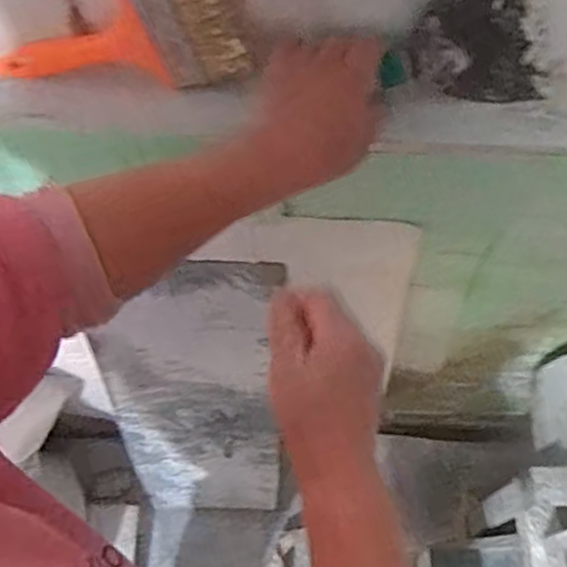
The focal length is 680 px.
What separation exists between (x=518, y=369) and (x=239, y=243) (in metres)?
0.529

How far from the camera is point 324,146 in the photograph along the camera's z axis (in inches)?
18.74

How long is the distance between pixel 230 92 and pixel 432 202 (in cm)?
19.9

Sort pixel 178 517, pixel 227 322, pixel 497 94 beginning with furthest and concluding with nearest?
pixel 178 517, pixel 227 322, pixel 497 94

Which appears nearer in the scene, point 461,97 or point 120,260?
point 120,260

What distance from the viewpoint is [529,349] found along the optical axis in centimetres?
89.0

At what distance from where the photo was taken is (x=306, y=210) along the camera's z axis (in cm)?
59.5

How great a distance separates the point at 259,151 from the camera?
47.2 cm

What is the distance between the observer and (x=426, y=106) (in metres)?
0.517

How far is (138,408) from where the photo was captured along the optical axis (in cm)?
96.4

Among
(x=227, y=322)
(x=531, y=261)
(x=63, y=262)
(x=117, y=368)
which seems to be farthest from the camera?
(x=117, y=368)

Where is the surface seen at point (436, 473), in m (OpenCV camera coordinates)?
(0.314, 0.386, 1.369)

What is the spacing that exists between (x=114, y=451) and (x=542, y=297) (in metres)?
0.962

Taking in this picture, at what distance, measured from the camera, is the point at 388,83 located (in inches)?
19.91

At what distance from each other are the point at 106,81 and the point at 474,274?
1.281 ft

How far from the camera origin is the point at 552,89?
0.518 meters

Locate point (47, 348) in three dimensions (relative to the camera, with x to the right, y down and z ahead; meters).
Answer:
(-0.134, 0.037, 0.401)

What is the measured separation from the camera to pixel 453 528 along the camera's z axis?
1.298 meters

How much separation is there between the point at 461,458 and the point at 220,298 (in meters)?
0.829

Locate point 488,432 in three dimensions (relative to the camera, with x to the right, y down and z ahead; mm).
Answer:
(415, 302, 1346)

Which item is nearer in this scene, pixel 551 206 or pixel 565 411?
pixel 551 206

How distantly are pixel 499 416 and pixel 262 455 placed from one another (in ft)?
1.550

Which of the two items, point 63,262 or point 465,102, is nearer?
point 63,262
